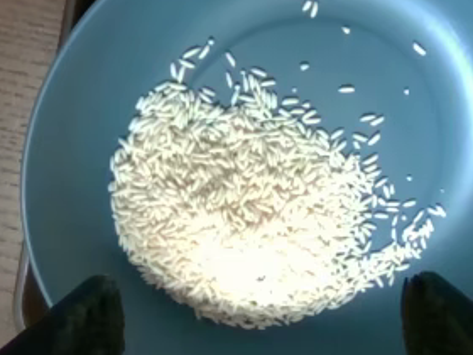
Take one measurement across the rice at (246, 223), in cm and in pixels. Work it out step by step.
Physical size ≈ 9.4 cm
Opposite edges: (189, 305), (314, 129)
Apparent size = √((314 − 189)² + (305 − 129)²) = 216 px
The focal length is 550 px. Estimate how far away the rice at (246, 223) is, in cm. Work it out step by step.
Depth = focal length × physical size ÷ apparent size = 550 × 9.4 ÷ 216 = 23.9 cm
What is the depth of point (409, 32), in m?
0.22
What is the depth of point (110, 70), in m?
0.19
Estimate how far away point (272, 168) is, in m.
0.23
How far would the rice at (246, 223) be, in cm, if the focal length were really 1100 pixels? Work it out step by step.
Depth = focal length × physical size ÷ apparent size = 1100 × 9.4 ÷ 216 = 47.9 cm
